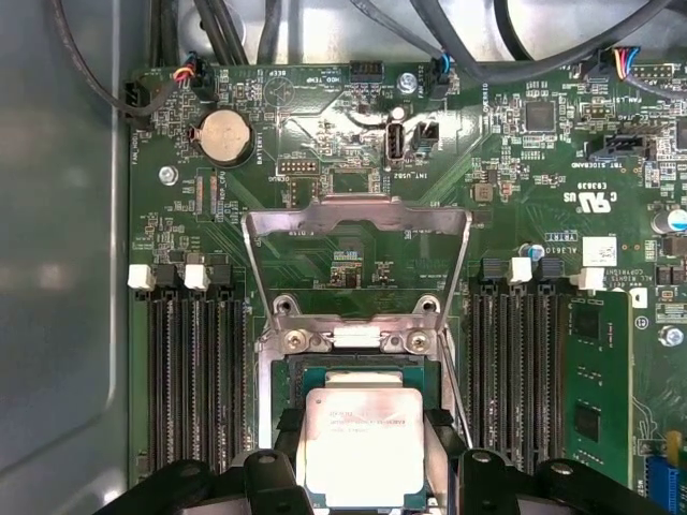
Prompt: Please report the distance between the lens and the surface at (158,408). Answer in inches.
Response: 6.5

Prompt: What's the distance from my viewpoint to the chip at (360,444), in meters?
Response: 0.153

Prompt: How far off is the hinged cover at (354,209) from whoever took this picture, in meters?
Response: 0.165

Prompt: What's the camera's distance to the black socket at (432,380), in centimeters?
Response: 16.2

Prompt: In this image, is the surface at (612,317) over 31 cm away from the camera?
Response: No

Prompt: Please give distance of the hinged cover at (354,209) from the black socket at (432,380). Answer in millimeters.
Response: 72

